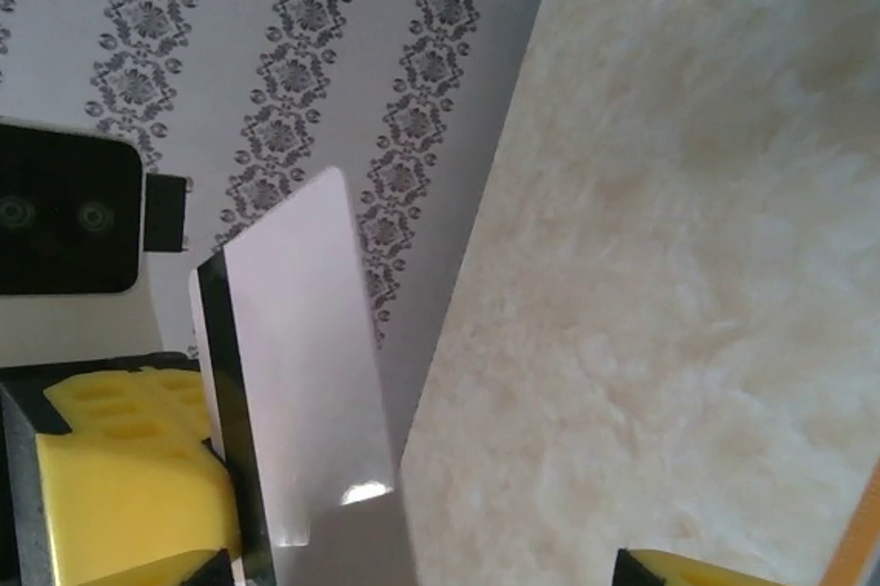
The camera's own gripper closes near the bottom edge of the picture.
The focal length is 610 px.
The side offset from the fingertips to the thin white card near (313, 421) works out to 16 mm left.
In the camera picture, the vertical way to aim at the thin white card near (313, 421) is up.
